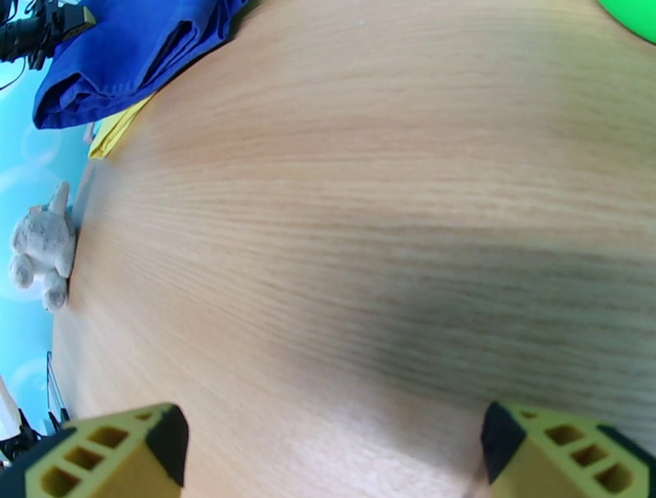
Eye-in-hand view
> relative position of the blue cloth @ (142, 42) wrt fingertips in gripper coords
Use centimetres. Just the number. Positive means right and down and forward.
-19.4, -16.3, 25.4
